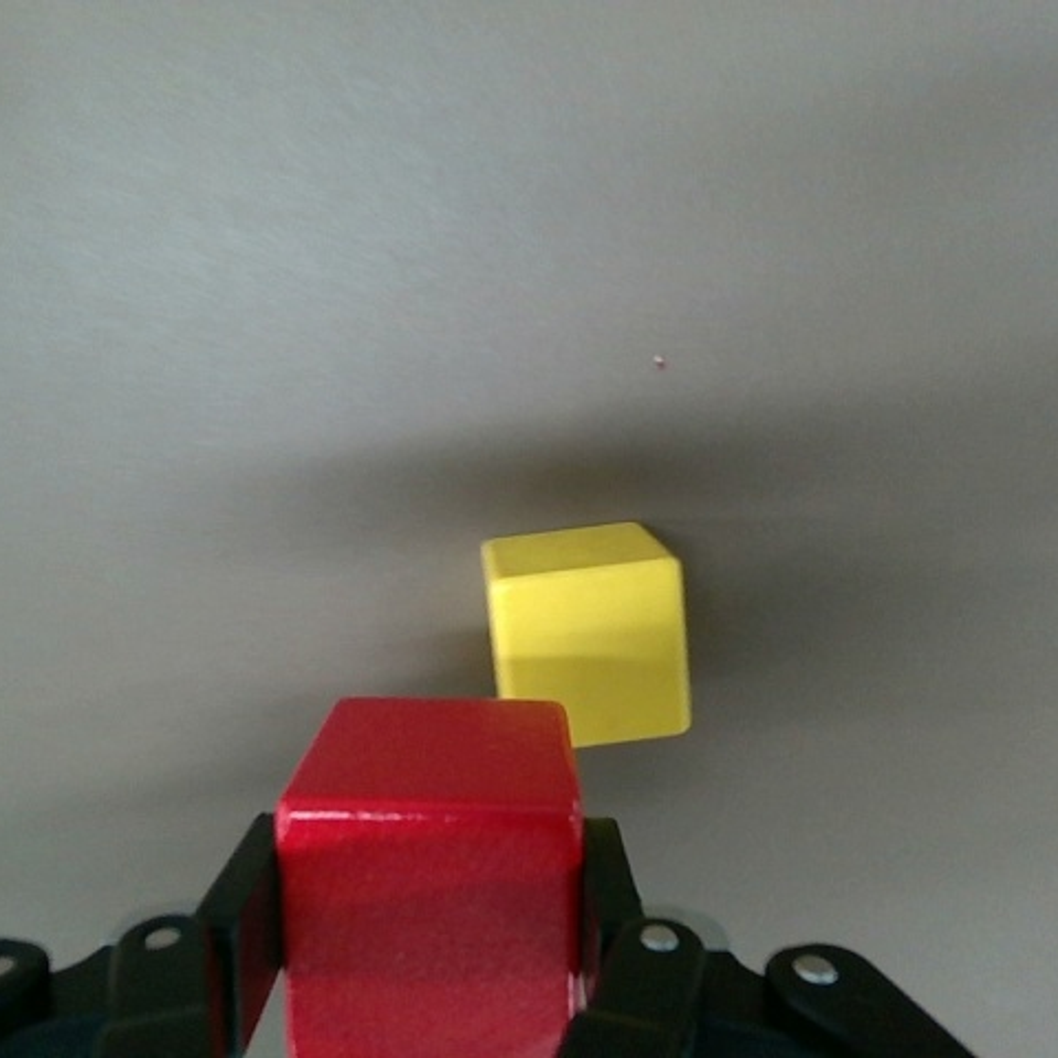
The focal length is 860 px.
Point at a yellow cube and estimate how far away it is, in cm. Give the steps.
Pixel: (589, 631)
Edge pixels: (493, 647), (686, 625)
Span in the image = √((686 - 493)² + (647 - 625)²) = 194 px
Physical span ≈ 5.1 cm
Distance from the camera = focal length × physical span / span in the image = 860 × 5.1 / 194 = 22.6 cm
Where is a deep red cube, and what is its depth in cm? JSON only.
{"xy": [430, 827], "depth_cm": 13.0}
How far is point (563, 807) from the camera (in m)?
0.13
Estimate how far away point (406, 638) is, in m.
0.27
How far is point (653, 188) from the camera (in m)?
0.24
